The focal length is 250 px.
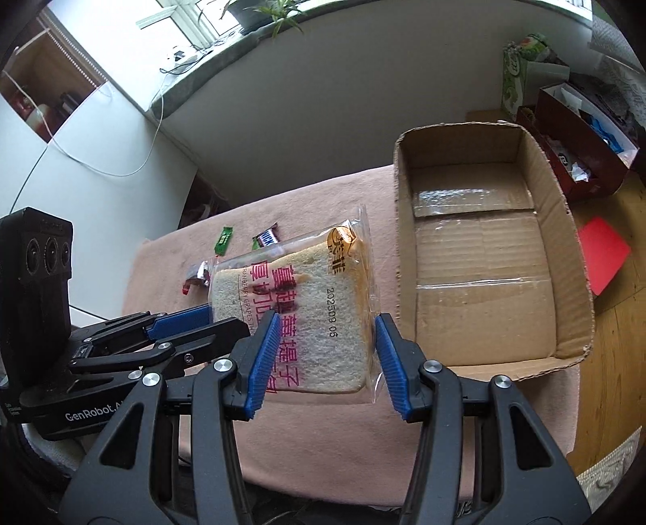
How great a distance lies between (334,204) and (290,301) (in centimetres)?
22.0

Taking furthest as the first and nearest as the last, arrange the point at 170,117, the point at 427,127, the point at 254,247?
the point at 170,117, the point at 254,247, the point at 427,127

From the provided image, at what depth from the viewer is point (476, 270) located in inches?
8.59

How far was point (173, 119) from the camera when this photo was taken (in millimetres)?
608

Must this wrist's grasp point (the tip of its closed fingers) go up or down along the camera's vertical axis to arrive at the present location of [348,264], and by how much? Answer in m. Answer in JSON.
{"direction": "up", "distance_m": 0.032}

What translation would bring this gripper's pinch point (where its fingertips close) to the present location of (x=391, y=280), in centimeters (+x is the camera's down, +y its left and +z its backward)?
(-0.9, -6.9, -12.7)

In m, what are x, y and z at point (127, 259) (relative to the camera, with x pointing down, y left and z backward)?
(0.011, 0.526, -0.511)

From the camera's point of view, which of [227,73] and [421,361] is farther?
[227,73]

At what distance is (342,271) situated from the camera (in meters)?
0.117

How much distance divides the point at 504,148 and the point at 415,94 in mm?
498

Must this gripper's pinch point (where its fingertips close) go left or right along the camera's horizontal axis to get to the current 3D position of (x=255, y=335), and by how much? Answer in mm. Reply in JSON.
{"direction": "left", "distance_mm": 30}

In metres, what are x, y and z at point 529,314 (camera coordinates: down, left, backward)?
(0.058, -0.198, -0.175)

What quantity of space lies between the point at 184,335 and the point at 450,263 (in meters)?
0.238

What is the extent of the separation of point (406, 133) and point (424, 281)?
6.57 inches

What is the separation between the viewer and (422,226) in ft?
0.857

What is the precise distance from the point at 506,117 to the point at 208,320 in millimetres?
921

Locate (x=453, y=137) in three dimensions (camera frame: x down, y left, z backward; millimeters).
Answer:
(-138, -152, -242)

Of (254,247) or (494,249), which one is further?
(254,247)

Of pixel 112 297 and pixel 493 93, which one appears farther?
pixel 493 93

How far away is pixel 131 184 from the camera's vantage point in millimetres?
539

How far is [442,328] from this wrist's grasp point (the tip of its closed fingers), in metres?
0.141

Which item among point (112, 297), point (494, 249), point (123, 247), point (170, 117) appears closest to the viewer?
point (494, 249)

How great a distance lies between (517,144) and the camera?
21.3 cm

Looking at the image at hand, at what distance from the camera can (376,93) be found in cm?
59.6

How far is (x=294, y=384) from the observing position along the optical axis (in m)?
0.113

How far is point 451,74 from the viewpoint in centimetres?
50.4

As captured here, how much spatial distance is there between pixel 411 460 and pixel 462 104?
2.860 feet
